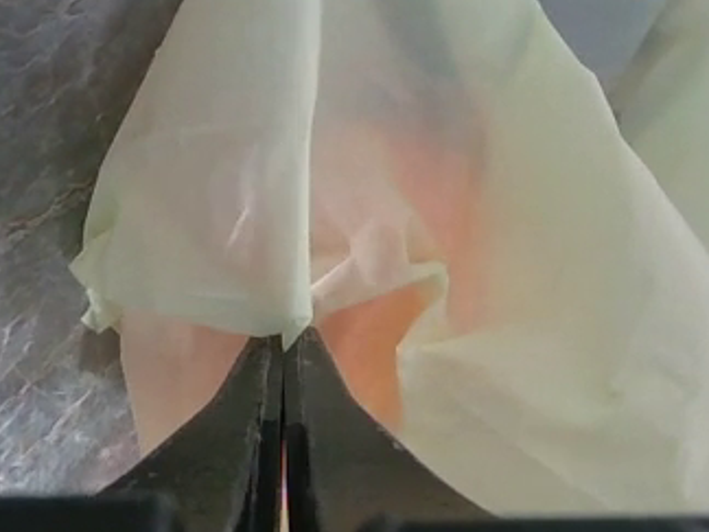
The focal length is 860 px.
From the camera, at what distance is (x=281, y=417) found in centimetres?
10.1

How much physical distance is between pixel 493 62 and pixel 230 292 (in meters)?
0.090

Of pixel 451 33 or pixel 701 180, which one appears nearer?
pixel 451 33

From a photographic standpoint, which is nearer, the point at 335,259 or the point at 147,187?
the point at 147,187

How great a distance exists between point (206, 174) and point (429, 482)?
0.274 feet

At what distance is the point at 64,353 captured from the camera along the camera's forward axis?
16.8 cm

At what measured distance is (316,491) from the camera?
0.078 m

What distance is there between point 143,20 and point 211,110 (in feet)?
0.065

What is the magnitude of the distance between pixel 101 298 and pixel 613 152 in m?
0.121

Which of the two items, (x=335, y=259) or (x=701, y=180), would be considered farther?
(x=701, y=180)

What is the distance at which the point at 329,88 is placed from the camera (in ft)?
0.573

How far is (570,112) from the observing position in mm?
203

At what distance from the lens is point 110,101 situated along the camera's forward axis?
0.141 metres

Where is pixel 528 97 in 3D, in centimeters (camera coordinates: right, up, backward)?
(4.0, 4.0, -20.3)

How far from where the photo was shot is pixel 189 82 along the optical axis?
0.482ft

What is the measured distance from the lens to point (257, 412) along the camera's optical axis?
0.331 ft

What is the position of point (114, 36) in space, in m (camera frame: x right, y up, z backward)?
(-0.038, 0.036, -0.132)

